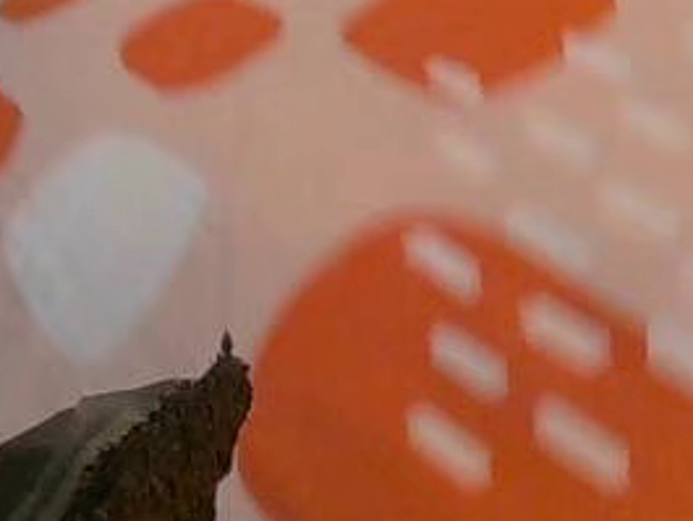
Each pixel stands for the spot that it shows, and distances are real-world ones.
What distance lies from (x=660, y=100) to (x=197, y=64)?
116 mm

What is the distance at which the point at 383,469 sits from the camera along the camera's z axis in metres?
0.17

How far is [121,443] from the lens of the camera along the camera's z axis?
83mm

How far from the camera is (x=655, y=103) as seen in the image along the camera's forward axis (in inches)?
7.99

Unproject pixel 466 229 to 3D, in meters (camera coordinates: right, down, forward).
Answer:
(0.022, -0.006, 0.192)

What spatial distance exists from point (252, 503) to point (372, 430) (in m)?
0.02

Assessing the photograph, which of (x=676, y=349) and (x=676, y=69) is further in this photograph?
(x=676, y=69)

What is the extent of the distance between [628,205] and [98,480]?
0.13 m

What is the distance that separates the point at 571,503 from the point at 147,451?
0.272ft

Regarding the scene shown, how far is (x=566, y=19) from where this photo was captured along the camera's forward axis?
0.23m

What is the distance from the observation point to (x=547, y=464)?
6.17 inches

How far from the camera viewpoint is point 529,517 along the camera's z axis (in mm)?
152

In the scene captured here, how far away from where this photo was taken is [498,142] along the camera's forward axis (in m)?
0.21

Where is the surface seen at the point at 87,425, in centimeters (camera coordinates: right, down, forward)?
(-2.1, 1.3, 8.7)

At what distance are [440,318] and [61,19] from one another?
0.18m

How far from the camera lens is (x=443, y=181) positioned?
0.667 feet

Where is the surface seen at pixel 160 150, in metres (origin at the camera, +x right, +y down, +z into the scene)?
(-0.041, -0.024, 0.246)

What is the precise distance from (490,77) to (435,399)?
8.2 cm

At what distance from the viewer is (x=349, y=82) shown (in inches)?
9.34
